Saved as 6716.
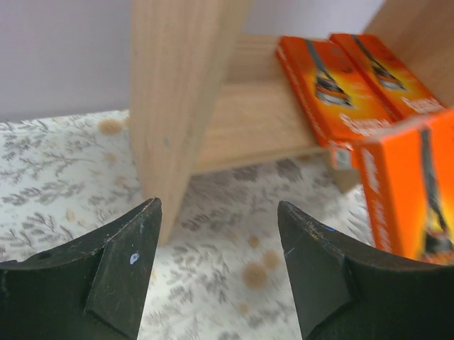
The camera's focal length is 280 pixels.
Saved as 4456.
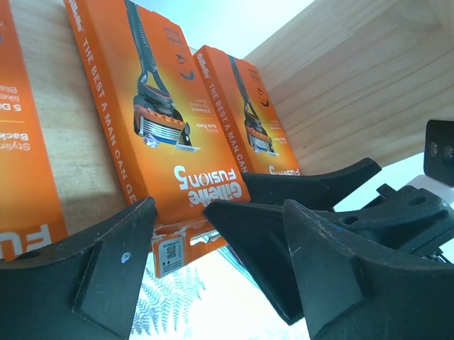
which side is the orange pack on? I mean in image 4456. left
